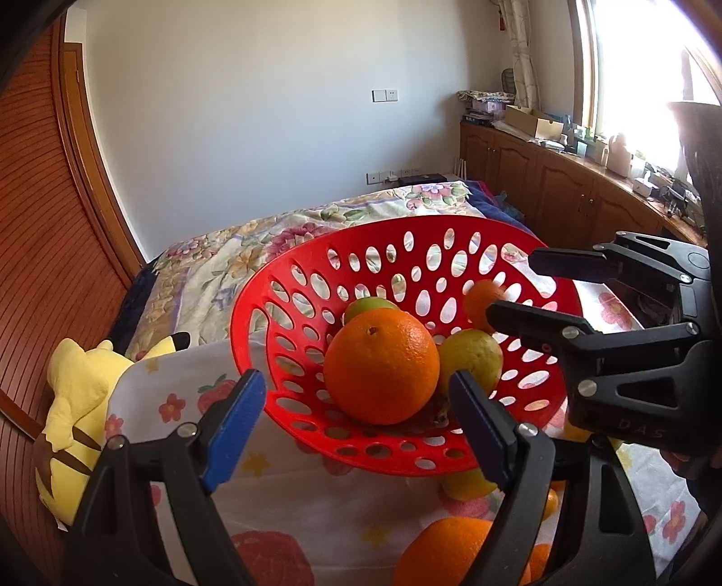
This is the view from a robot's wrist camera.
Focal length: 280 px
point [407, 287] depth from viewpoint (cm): 28.3
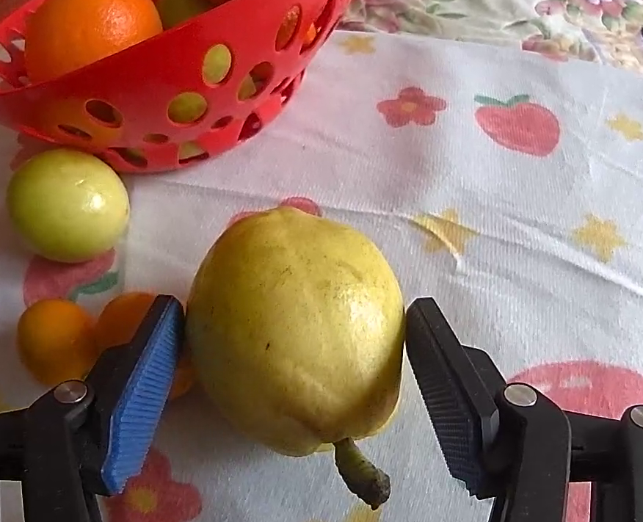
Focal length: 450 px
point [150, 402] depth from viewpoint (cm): 9.1
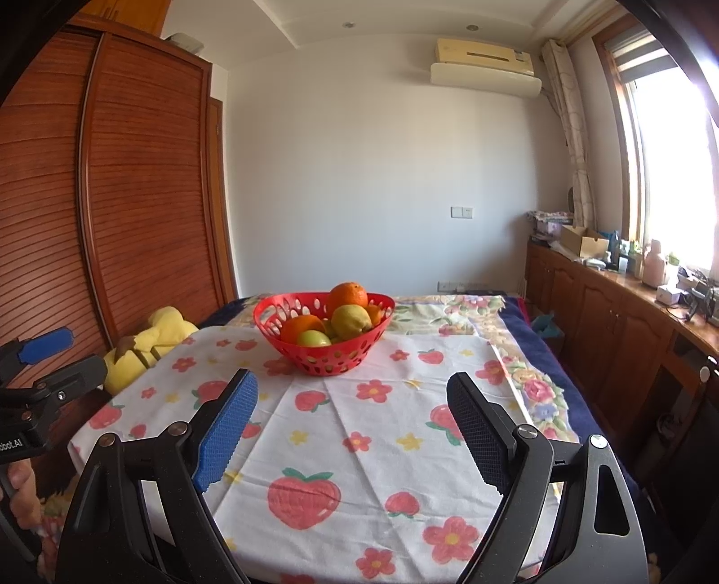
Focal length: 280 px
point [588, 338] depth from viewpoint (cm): 109.8
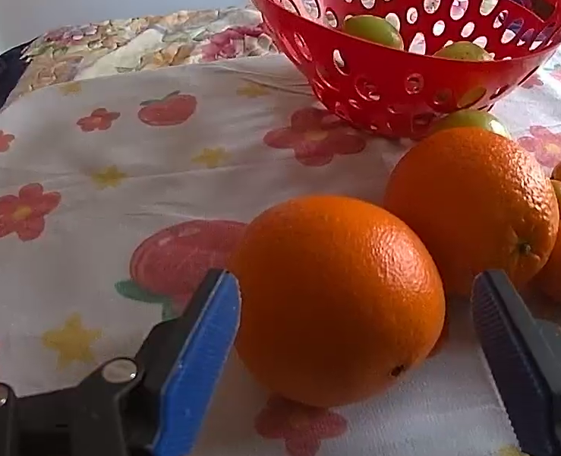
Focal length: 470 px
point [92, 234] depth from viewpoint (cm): 26.6
